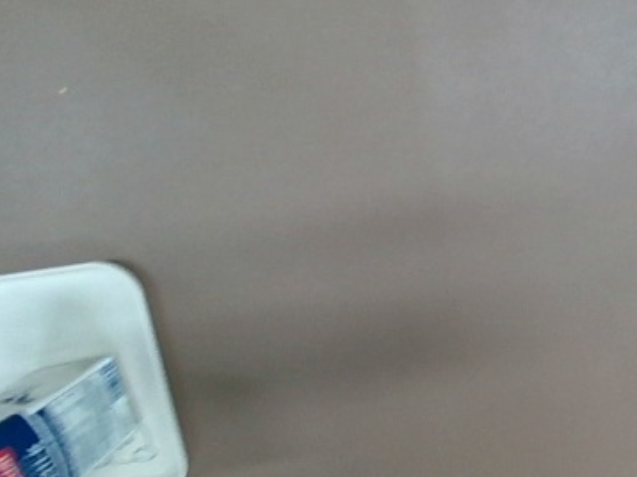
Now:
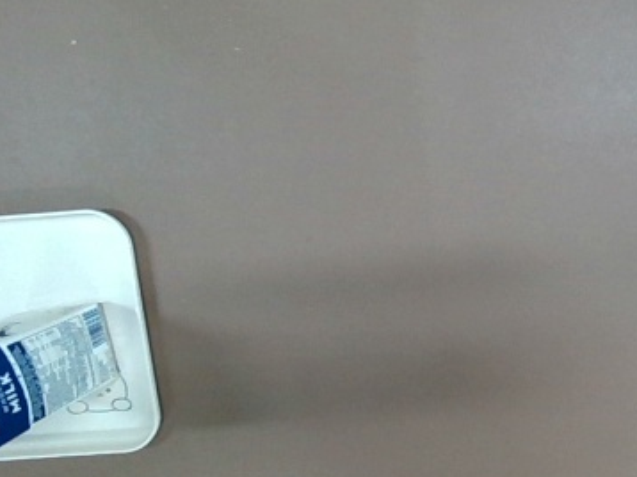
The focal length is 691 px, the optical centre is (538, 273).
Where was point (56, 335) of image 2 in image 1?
[76, 396]
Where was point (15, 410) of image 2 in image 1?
out of view
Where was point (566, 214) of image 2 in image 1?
[581, 230]
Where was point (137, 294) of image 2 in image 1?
[153, 343]
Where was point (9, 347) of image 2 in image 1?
[34, 416]
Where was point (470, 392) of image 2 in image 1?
[497, 411]
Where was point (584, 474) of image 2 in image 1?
out of view
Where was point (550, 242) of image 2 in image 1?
[567, 259]
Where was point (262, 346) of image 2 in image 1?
[284, 383]
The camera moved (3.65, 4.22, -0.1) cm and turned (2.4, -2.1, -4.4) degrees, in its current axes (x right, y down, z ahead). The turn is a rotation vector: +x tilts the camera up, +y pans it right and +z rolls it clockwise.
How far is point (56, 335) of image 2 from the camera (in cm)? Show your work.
Same point in image 1: (76, 396)
Lens distortion: too large to triangulate
Depth ≈ 54.3 cm
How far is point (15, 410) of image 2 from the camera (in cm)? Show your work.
Same point in image 1: out of view, so can't triangulate
Depth ≈ 49.2 cm
